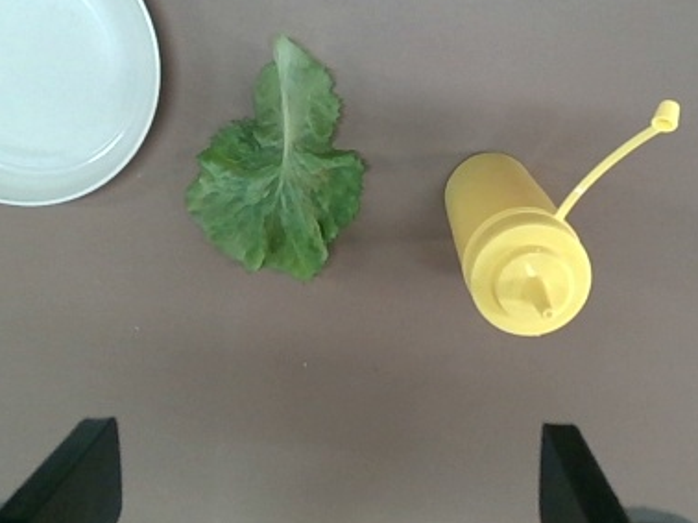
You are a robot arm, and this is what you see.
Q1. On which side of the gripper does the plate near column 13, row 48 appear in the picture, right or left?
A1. left

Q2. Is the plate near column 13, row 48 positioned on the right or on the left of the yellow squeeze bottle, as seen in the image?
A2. left

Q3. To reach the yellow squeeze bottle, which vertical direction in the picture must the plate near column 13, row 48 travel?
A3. down

